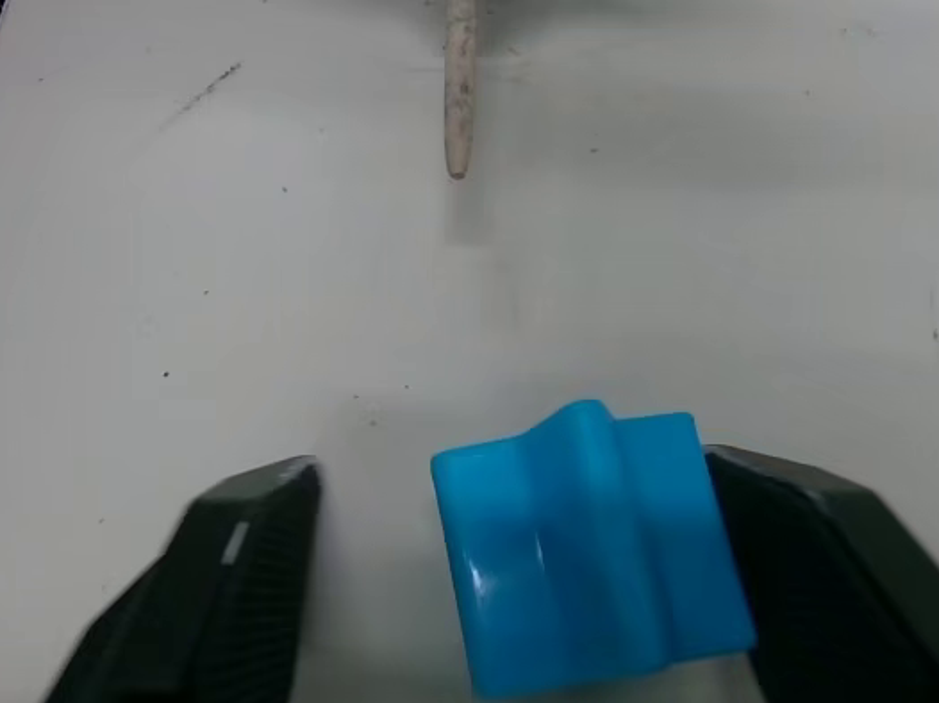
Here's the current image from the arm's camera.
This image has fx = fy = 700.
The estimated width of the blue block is 1.3 inches.
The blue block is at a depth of 3.0 inches.
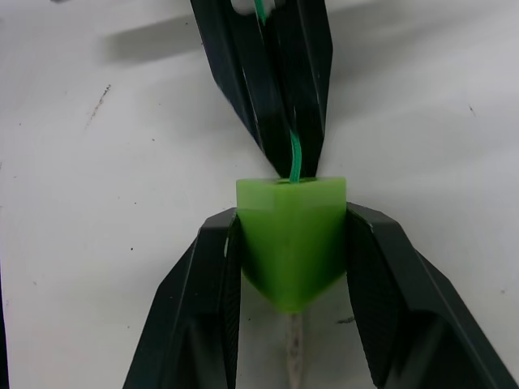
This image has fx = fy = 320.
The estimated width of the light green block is 1.0 inches.
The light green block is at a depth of 2.9 inches.
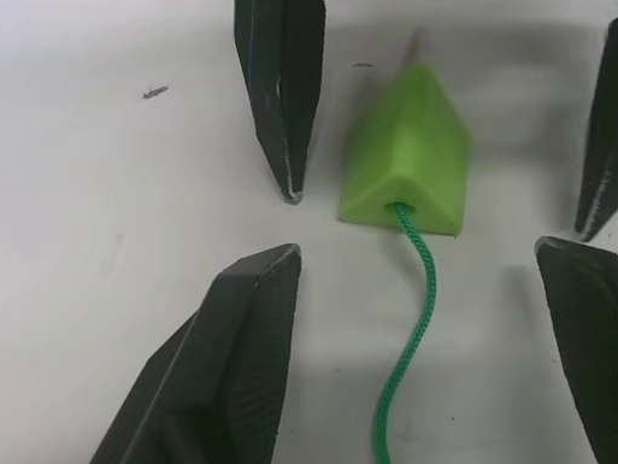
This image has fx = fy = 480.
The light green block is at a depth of 4.1 inches.
